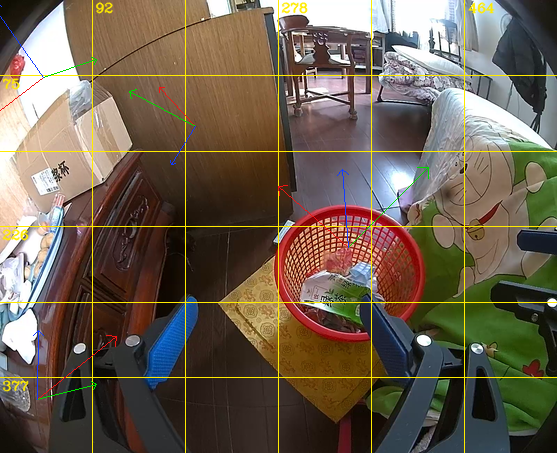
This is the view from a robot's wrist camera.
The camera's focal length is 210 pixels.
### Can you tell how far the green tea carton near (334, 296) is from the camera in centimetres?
Looking through the camera, the green tea carton near (334, 296) is about 29.8cm away.

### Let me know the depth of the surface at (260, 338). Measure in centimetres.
The distance between the lens and the surface at (260, 338) is 38.7cm.

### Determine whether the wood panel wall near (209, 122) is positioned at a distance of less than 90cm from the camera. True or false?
True

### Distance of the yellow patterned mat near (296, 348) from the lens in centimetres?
Along the camera's viewing axis, the yellow patterned mat near (296, 348) is 36.6cm out.

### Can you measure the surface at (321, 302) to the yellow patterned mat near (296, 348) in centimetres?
The surface at (321, 302) and the yellow patterned mat near (296, 348) are 14.1cm apart.

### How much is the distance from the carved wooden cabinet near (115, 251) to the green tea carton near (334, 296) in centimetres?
The real-world distance between the carved wooden cabinet near (115, 251) and the green tea carton near (334, 296) is approximately 42.4cm.

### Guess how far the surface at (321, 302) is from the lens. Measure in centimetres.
Relative to the camera, the surface at (321, 302) sits at a depth of 29.3cm.

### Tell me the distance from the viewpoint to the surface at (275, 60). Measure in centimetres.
In this image, the depth of the surface at (275, 60) is roughly 38.8cm.

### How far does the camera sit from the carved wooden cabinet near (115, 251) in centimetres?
The image puts the carved wooden cabinet near (115, 251) at a depth of 34.4cm.

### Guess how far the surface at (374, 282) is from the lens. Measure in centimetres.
Looking through the camera, the surface at (374, 282) is about 33.2cm away.

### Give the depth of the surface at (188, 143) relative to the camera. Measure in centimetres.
The camera sees the surface at (188, 143) at a depth of 52.9cm.

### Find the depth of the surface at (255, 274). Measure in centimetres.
Along the camera's viewing axis, the surface at (255, 274) is 47.4cm out.

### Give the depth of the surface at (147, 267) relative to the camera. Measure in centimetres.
From the lens, the surface at (147, 267) is about 45.0cm away.

